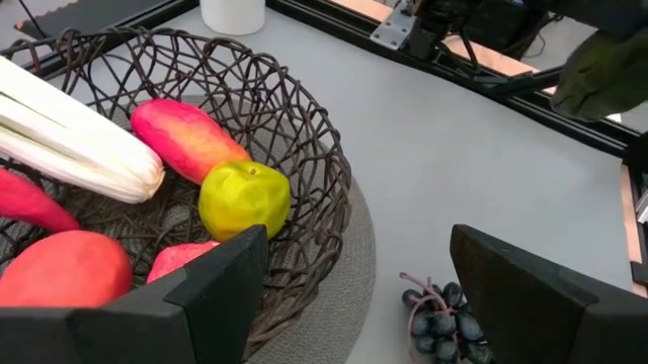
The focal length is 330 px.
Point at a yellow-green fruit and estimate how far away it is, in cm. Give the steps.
Pixel: (244, 201)
Edges: (198, 203), (290, 197)
Size in pixels = sqrt((290 - 198)**2 + (203 - 197)**2) = 92 px
True size ~ 7.4 cm
Depth = focal length * true size / size in pixels = 330 * 7.4 / 92 = 26.5 cm
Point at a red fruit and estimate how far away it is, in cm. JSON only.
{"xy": [71, 272], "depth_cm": 20.7}
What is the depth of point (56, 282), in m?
0.201
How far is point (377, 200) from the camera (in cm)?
37.2
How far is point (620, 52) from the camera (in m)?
0.138
